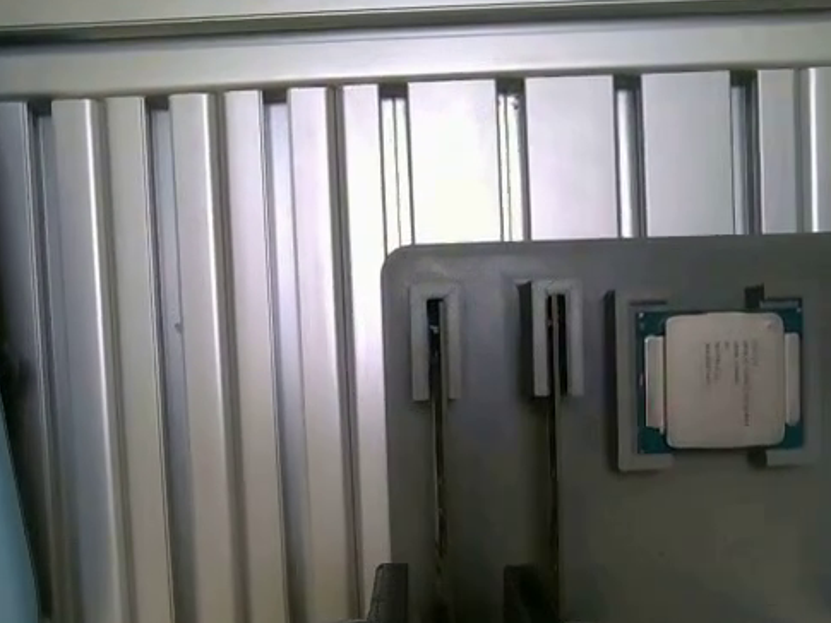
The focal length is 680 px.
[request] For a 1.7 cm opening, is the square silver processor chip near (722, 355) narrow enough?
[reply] nope
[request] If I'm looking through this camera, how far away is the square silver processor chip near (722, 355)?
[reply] 20.9 cm
